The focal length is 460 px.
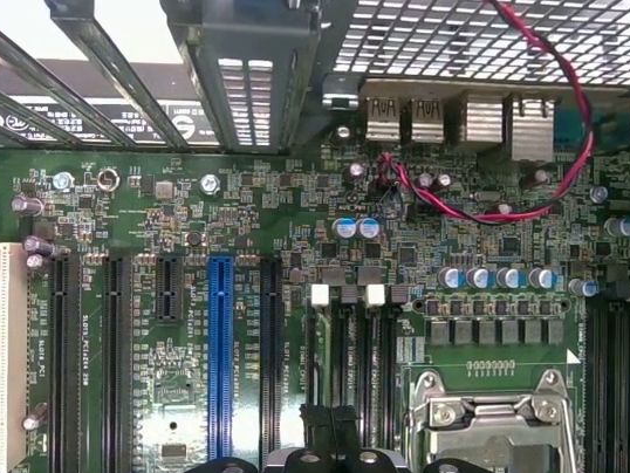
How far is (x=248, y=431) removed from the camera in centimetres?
18.9

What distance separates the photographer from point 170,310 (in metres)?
0.181

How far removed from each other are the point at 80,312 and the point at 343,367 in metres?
0.110

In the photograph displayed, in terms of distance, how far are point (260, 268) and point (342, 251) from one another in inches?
1.39

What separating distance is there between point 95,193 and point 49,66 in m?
0.088

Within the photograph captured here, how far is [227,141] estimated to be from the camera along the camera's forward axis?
0.173 meters

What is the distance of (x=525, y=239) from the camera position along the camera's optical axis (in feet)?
0.672

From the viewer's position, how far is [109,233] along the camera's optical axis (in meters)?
0.186

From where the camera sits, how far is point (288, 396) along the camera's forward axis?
191 mm

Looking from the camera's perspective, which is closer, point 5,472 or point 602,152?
point 5,472

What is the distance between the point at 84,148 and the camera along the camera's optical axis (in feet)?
0.602

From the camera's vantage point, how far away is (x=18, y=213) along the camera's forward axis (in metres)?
0.179

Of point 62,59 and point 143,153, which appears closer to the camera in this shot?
point 62,59

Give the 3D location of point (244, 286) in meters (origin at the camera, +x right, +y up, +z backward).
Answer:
(-0.029, -0.021, -0.191)

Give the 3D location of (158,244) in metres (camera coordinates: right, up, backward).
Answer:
(-0.064, -0.003, -0.188)

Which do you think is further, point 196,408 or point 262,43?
point 196,408

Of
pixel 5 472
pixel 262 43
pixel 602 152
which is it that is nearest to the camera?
pixel 262 43

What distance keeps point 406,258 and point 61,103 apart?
0.456 ft

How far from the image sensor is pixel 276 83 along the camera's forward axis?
112mm

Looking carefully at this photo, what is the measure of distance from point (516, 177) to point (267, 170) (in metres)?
0.110

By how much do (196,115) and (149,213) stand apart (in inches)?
2.43

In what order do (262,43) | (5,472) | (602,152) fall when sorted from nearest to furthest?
(262,43) → (5,472) → (602,152)

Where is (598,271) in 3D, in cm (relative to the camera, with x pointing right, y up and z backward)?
(12.8, -1.6, -20.8)
